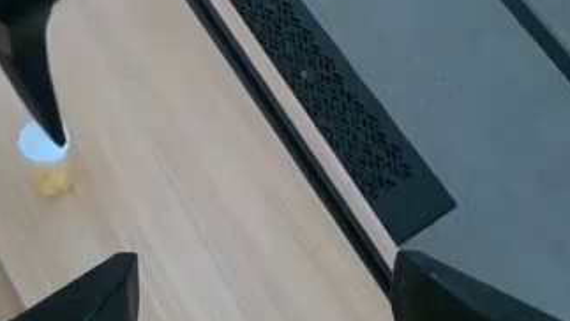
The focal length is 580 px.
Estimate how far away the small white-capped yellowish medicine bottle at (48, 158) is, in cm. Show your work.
Actual size ~ 2.6 cm
Edge pixels: (26, 160), (68, 157)
Size in the image = sqrt((68 - 26)**2 + (160 - 157)**2) = 42 px
Depth = focal length * actual size / size in the image = 580 * 2.6 / 42 = 35.9 cm
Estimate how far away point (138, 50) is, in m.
0.410
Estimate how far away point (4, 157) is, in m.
0.363
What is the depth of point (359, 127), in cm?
80.4
